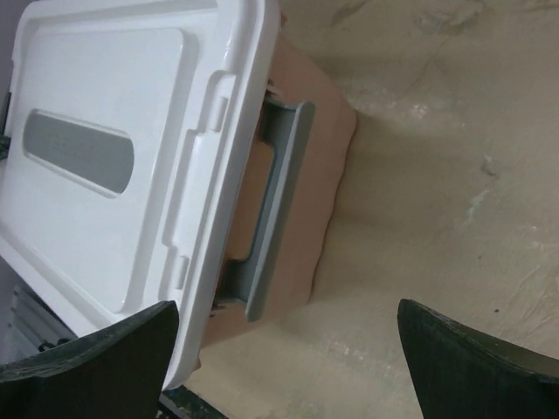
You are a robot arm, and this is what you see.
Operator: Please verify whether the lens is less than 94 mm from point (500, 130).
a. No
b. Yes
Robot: a
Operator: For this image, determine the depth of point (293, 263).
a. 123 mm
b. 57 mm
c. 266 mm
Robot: c
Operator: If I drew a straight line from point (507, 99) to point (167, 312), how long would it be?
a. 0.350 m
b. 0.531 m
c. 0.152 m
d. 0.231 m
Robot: d
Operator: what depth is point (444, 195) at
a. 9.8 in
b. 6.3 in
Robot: a
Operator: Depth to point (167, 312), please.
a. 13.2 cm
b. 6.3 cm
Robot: a
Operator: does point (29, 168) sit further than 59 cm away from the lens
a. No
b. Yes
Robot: a
